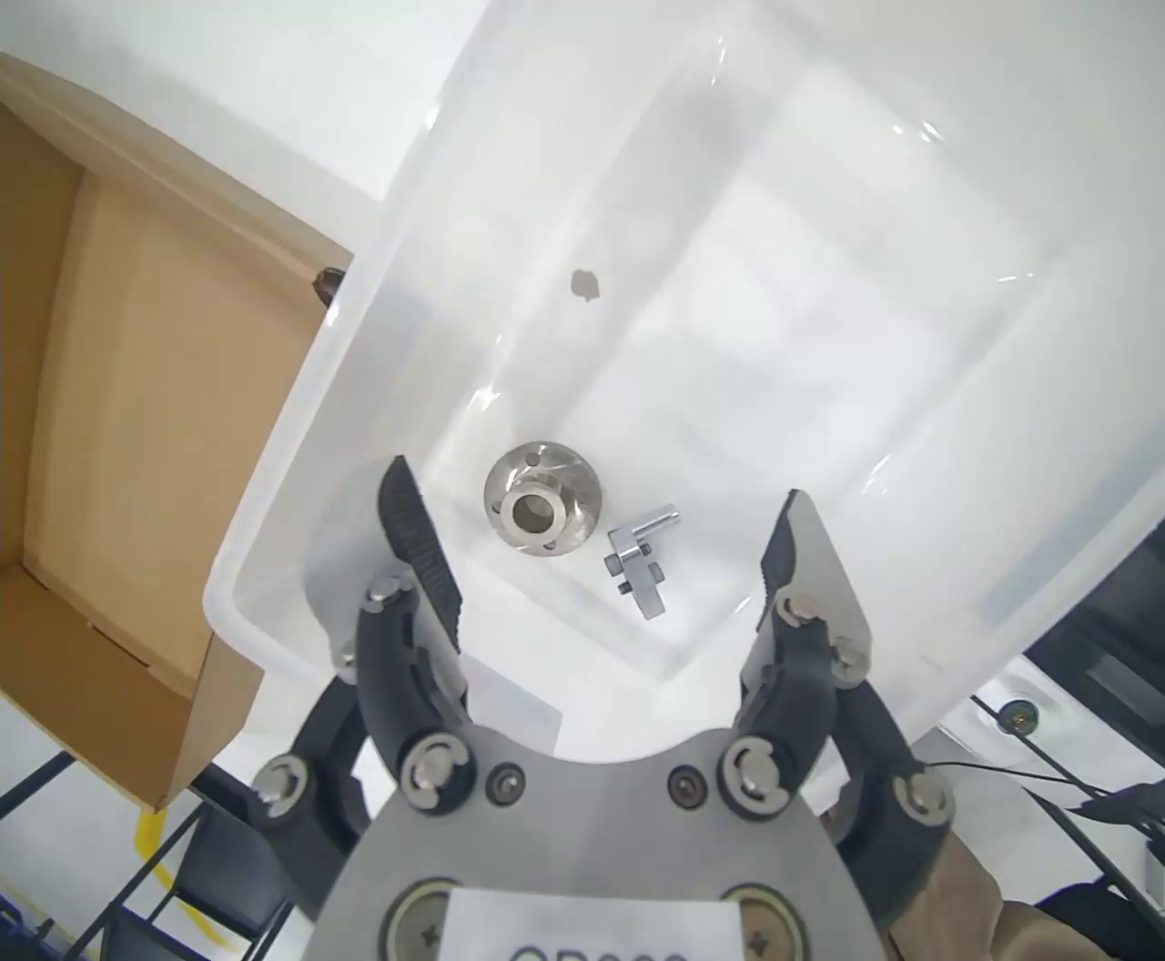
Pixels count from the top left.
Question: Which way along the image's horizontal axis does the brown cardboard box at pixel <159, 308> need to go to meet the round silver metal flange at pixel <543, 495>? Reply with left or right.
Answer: right

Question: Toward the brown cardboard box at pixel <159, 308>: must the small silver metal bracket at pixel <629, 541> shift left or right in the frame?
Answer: left

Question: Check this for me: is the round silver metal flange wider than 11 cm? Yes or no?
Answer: No

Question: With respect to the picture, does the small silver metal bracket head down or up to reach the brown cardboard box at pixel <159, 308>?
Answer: up

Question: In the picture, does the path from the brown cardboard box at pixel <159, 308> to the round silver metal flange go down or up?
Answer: down

